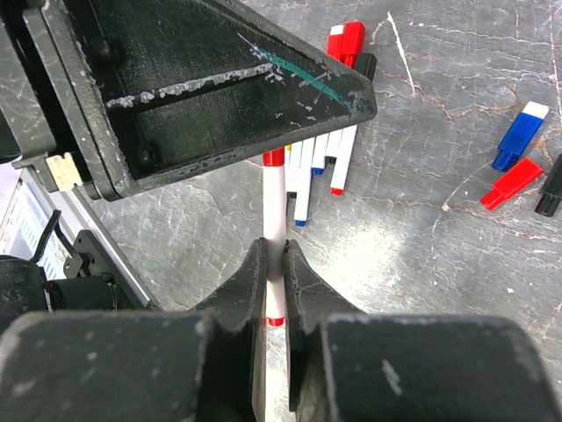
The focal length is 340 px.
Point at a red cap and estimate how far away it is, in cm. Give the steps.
Location: (525, 170)
Opposite edges: (503, 176), (517, 192)
Apparent span = √((517 - 503)² + (192 - 176)²) = 21 px
Actual span ≈ 1.2 cm
Distance from the camera = focal length × actual span / apparent span = 340 × 1.2 / 21 = 19.4 cm
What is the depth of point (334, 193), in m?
0.26
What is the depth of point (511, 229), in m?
0.20
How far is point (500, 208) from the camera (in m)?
0.20
